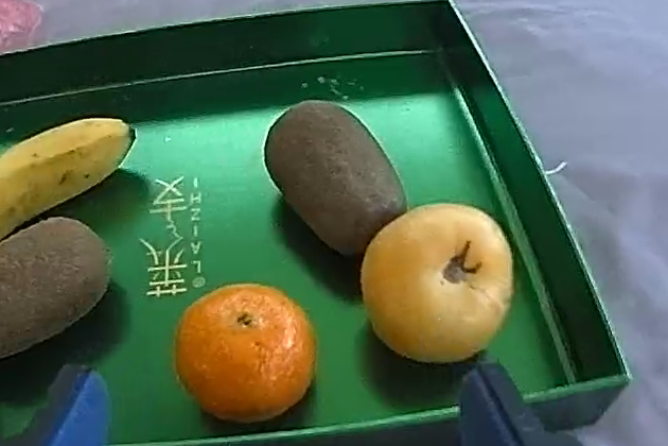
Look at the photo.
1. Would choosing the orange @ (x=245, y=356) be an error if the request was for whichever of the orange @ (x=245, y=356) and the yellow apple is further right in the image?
yes
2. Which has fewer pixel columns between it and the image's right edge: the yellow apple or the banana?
the yellow apple
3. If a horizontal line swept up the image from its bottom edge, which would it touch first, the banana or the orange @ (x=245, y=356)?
the orange
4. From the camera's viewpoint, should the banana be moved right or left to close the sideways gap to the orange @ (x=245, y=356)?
right
